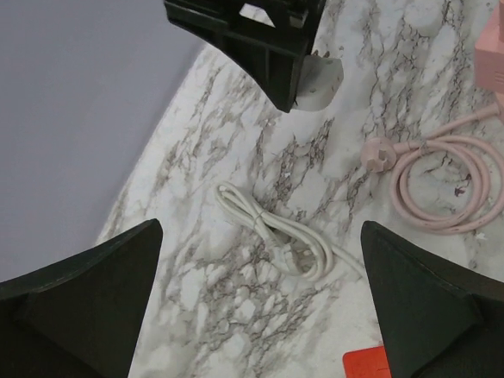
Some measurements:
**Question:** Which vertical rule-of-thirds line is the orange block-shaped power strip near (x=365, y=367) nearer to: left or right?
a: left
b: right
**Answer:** b

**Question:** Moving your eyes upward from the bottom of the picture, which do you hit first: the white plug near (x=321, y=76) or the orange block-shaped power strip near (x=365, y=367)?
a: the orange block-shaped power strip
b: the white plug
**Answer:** a

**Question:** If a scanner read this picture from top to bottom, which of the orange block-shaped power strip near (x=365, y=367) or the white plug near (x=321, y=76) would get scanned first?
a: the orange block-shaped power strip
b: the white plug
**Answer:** b

